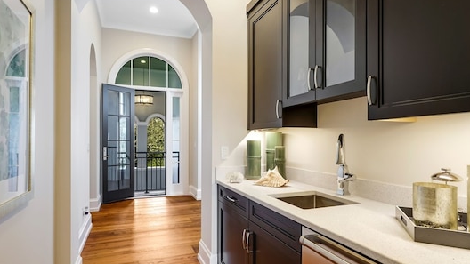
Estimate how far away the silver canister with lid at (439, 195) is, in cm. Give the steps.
Opposite edges: (441, 168), (441, 228)
Actual size ≈ 21.7 cm
Apparent size = 228 − 168 = 60 px
Focal length ≈ 250 px
Depth = focal length × actual size ÷ apparent size = 250 × 21.7 ÷ 60 = 90.4 cm
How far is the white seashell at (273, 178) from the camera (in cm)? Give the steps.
Opposite edges: (254, 182), (288, 182)
Actual size ≈ 26.8 cm
Apparent size = 288 − 254 = 34 px
Depth = focal length × actual size ÷ apparent size = 250 × 26.8 ÷ 34 = 197.1 cm
